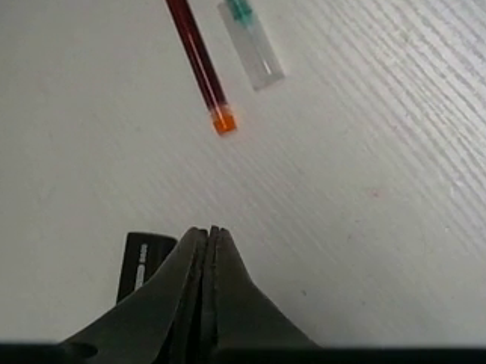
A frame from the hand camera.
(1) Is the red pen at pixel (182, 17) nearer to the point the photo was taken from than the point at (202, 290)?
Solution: No.
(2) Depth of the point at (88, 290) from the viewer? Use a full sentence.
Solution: The point at (88, 290) has a depth from the camera of 28.7 cm.
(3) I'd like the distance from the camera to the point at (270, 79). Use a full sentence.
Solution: Looking through the camera, the point at (270, 79) is about 26.3 cm away.
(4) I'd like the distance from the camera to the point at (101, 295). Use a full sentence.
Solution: From the viewpoint of this photo, the point at (101, 295) is 28.5 cm away.
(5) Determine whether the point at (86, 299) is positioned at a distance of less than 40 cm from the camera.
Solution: Yes.
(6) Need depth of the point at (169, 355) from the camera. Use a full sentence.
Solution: In camera coordinates, the point at (169, 355) has a depth of 7.6 cm.
